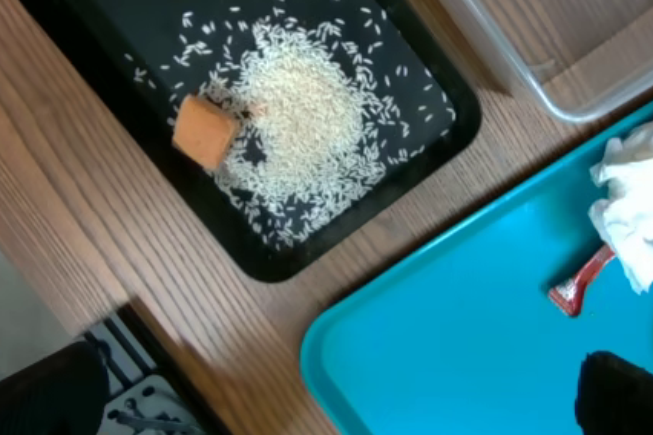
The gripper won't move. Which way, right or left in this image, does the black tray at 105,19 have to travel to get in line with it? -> Right.
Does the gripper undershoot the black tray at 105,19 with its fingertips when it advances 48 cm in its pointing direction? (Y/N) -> N.
